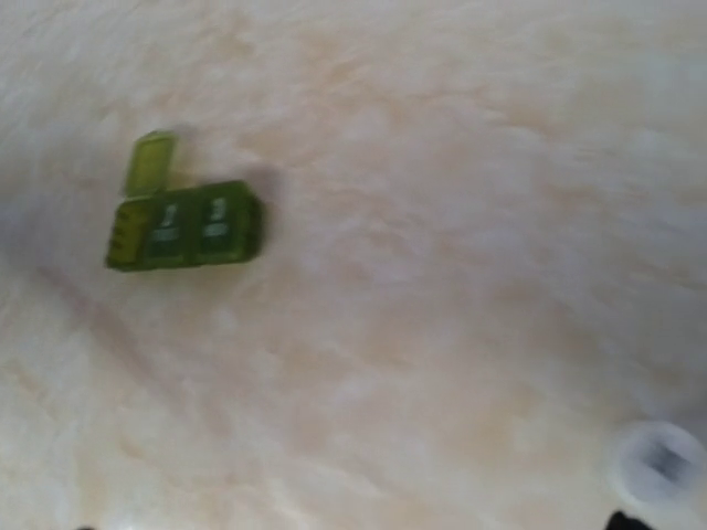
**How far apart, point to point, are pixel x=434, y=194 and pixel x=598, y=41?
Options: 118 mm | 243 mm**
118 mm

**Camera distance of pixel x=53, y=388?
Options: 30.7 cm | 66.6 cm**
30.7 cm

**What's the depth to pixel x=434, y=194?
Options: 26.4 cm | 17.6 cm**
26.4 cm

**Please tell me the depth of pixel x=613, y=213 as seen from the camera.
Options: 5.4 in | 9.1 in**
9.1 in

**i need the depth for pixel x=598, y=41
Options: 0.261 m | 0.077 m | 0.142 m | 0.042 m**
0.261 m

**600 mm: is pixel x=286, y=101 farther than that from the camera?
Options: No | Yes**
No

